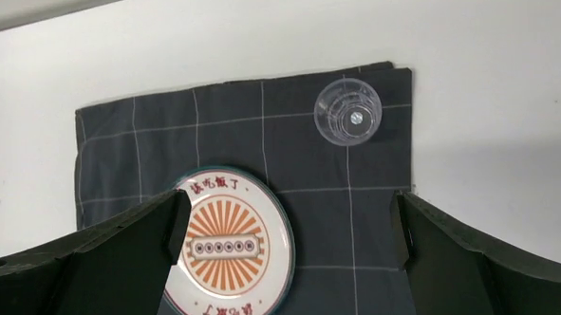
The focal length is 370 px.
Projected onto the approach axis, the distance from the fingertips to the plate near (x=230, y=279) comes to 9.1 cm.
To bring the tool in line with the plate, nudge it left.
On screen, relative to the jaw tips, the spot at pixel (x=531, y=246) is lower.
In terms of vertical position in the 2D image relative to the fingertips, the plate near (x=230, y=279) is further down.
